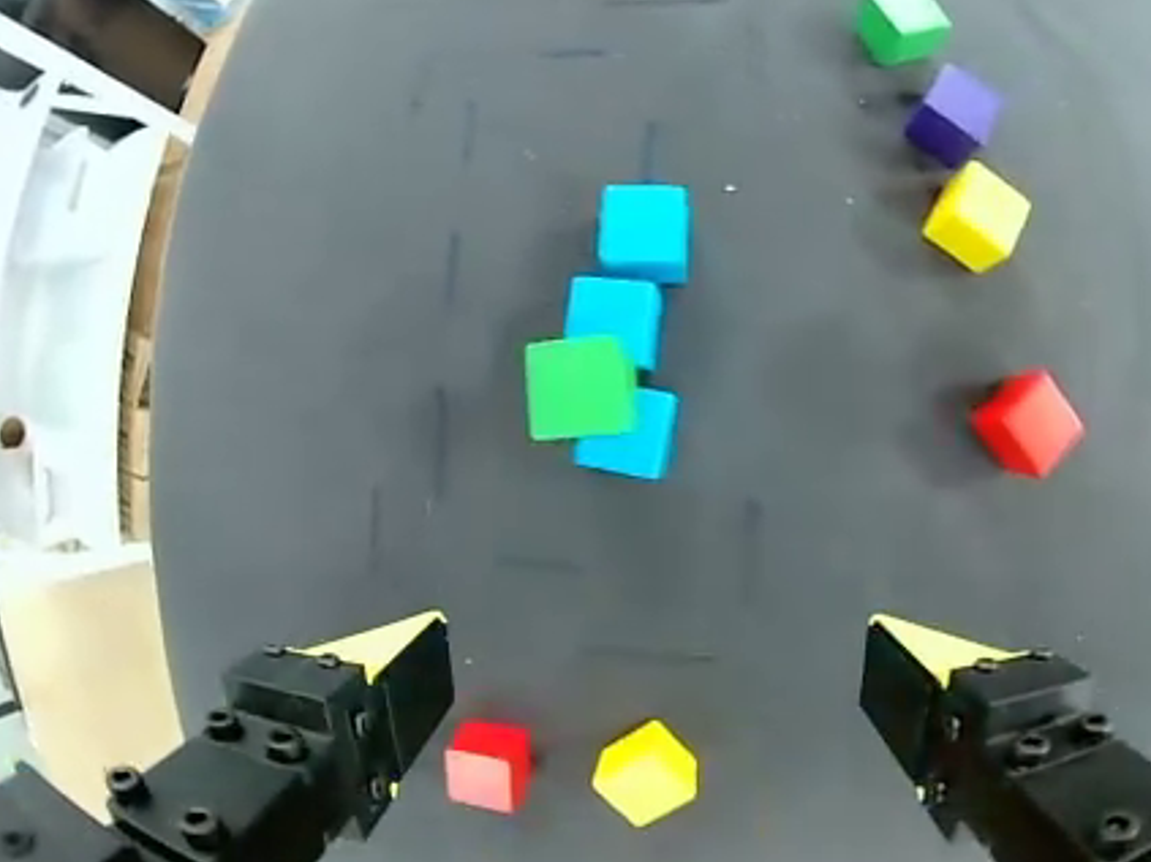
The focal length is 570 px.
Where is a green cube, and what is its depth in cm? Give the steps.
Position in the image: (578, 376)
Edges: (529, 390), (635, 384)
Span in the image = √((635 - 529)² + (390 - 384)²) = 106 px
Actual span ≈ 3.2 cm
Distance from the camera = focal length × actual span / span in the image = 570 × 3.2 / 106 = 17.2 cm
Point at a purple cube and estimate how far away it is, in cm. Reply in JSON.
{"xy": [951, 123], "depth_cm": 18.9}
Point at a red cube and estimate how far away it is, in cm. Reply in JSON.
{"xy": [1029, 422], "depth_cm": 18.4}
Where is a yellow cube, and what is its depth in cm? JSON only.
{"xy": [975, 224], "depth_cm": 18.6}
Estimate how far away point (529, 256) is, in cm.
22.9
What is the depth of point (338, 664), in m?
0.072
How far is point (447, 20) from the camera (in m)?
0.235
